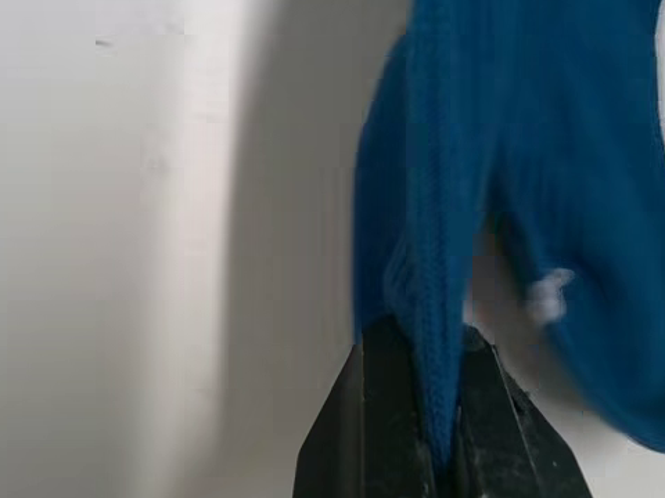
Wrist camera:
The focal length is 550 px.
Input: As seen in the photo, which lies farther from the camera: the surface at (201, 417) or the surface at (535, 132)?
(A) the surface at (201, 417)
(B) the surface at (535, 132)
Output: (B) the surface at (535, 132)
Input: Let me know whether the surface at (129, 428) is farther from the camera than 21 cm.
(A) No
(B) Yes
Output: (A) No
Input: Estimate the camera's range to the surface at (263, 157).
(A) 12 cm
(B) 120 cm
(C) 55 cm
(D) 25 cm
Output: (A) 12 cm
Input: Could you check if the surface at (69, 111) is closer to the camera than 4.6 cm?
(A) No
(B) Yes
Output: (A) No
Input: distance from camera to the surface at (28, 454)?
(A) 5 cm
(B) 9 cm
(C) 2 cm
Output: (B) 9 cm
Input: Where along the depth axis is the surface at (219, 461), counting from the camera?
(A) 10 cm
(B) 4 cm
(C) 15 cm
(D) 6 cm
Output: (A) 10 cm
